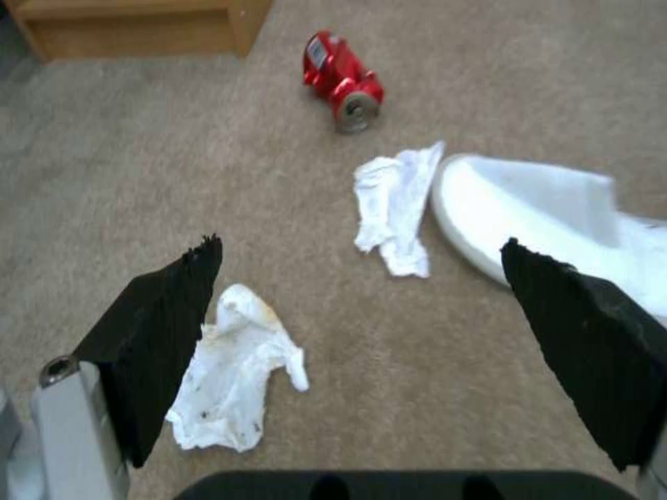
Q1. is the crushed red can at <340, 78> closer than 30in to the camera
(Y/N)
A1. Y.

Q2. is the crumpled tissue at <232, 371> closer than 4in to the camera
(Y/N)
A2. N.

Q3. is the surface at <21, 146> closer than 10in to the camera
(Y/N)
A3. N.

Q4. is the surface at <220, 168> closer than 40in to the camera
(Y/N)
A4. Y.

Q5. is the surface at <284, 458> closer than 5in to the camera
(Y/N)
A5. N.

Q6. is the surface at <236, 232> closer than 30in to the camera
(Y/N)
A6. Y.

